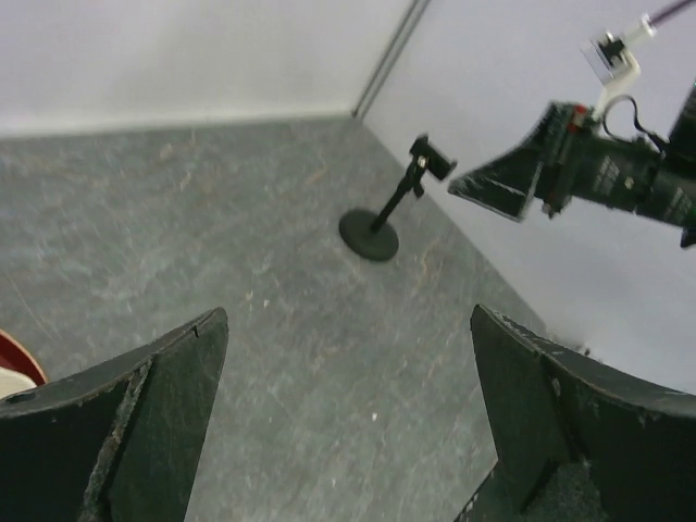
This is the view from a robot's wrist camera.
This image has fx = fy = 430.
**Question:** Compare the depth of pixel (x=338, y=107) and pixel (x=437, y=161); which is closer to the camera? Format: JSON
**Answer:** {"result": "pixel (x=437, y=161)"}

**Question:** How far back from the lens is pixel (x=372, y=418) in centimeters? A rough figure will do. Format: JSON
**Answer:** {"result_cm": 54}

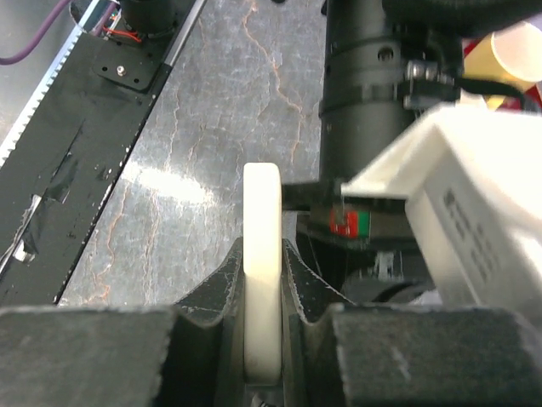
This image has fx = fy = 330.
**Question:** Compare the depth of pixel (x=92, y=16) and pixel (x=37, y=259); which is closer to the camera? Format: JSON
**Answer:** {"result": "pixel (x=37, y=259)"}

**Question:** How far back from the lens is pixel (x=208, y=36) in centimeters? A rough figure will do. Format: JSON
**Answer:** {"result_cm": 44}

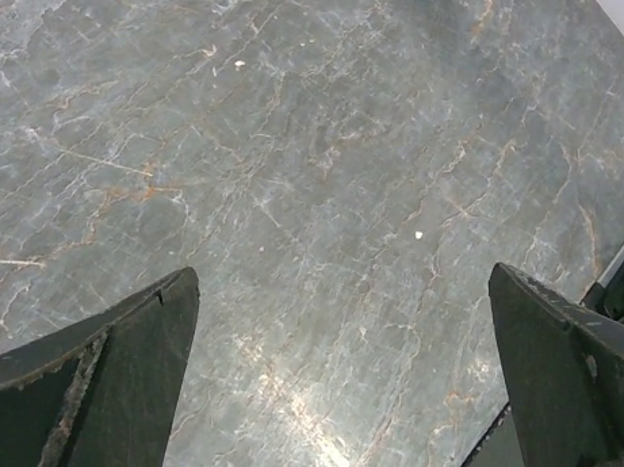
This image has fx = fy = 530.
**Question:** Compare the depth of pixel (x=256, y=140) and pixel (x=26, y=423); which is closer to the camera? Format: JSON
**Answer:** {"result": "pixel (x=26, y=423)"}

**Question:** How far back from the lens is pixel (x=123, y=256) in centimeters? A rough figure will do. Format: JSON
**Answer:** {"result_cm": 35}

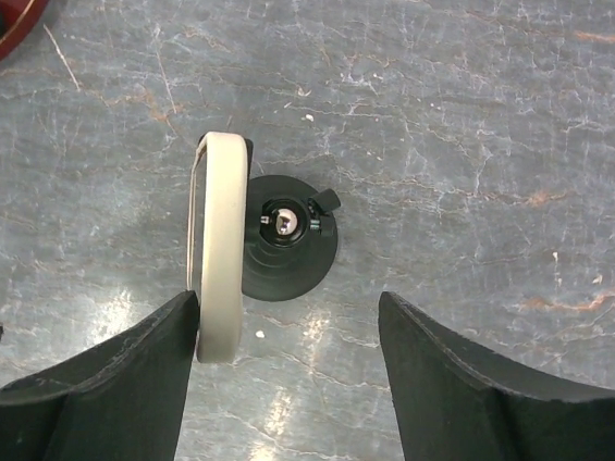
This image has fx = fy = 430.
**Question:** How far back from the lens is pixel (x=145, y=127) in centimeters? A rough figure will do. Format: JSON
**Answer:** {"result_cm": 38}

